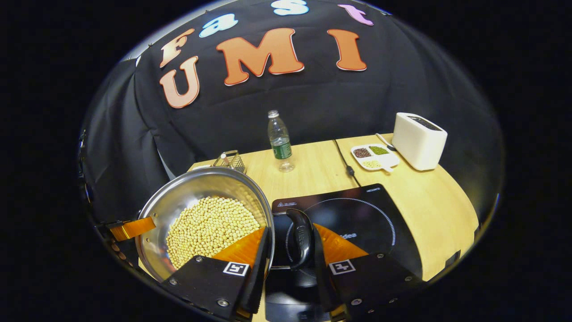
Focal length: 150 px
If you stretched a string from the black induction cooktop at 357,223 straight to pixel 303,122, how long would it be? 22.0 inches
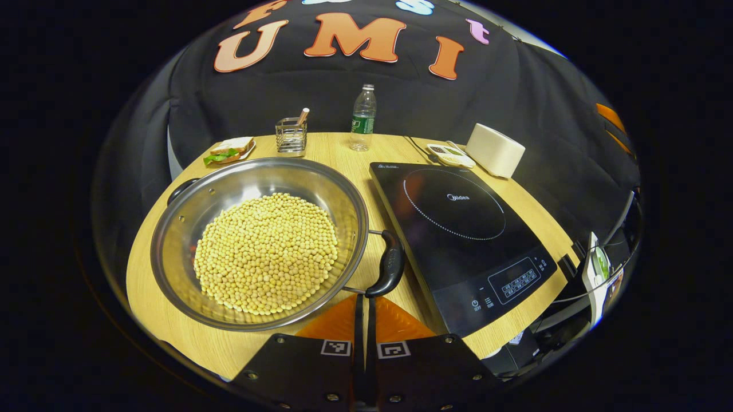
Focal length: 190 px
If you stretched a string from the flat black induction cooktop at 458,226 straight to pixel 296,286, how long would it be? 9.2 inches
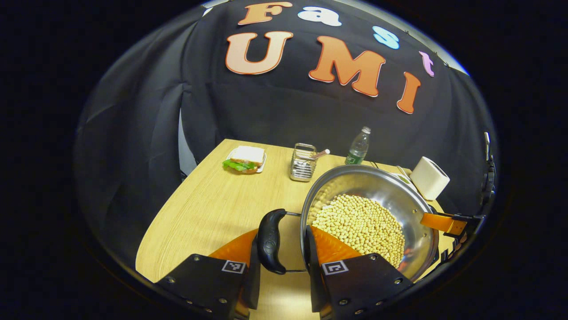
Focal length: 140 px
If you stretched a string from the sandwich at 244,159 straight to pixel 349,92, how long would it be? 23.8 inches
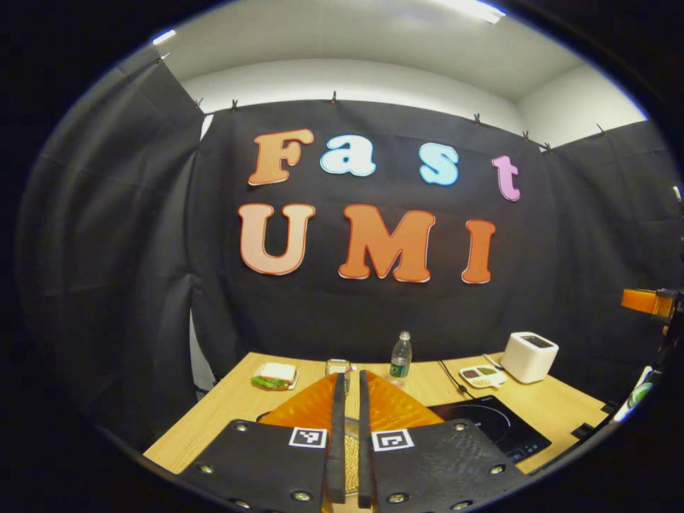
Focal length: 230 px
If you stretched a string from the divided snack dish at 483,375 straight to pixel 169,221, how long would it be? 54.5 inches
